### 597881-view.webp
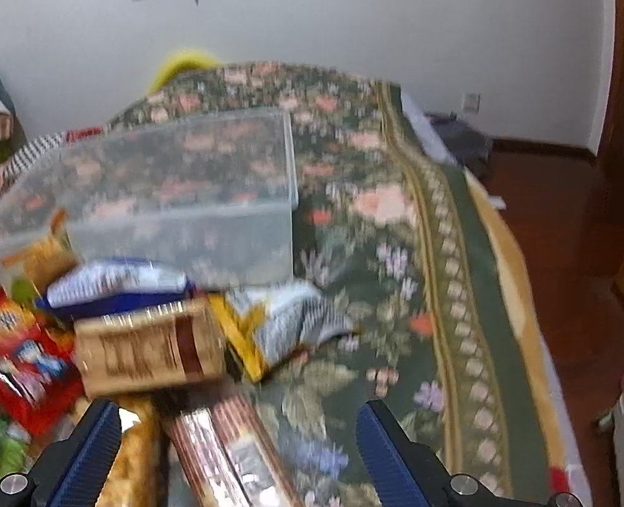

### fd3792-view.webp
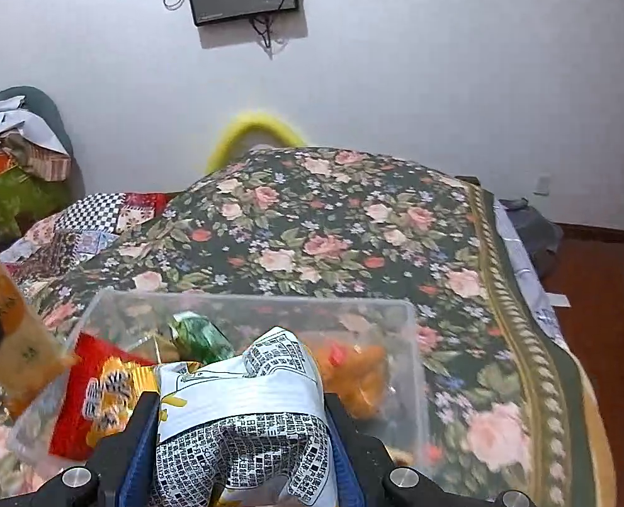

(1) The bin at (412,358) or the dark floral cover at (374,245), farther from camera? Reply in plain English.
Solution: Of the pair the bin at (412,358) and the dark floral cover at (374,245), the one farther out is the dark floral cover.
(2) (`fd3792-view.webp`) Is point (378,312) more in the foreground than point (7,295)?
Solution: nope
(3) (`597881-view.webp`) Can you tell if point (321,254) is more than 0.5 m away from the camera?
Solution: nope
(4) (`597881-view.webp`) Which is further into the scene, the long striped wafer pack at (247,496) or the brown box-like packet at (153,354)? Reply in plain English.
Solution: Between the long striped wafer pack at (247,496) and the brown box-like packet at (153,354), the object deeper in the scene is the brown box-like packet.
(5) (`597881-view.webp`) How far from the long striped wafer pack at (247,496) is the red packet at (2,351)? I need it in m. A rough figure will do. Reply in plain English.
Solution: From the red packet at (2,351) to the long striped wafer pack at (247,496) it is 0.16 m.
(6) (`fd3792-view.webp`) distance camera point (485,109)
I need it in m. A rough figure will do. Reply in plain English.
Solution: The distance from the camera to point (485,109) is 1.43 m.
